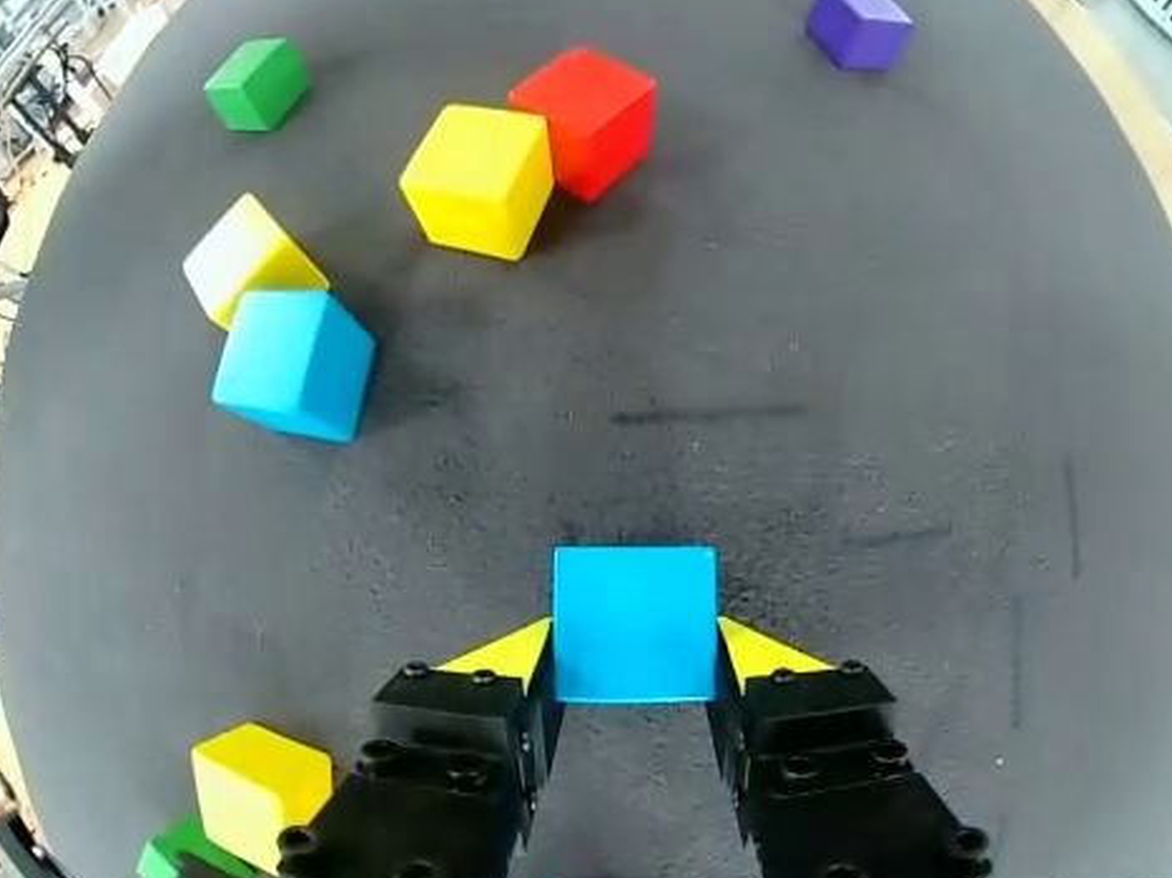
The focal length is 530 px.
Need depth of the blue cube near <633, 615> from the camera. 9.0 centimetres
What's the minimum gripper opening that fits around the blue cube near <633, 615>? 3.0 centimetres
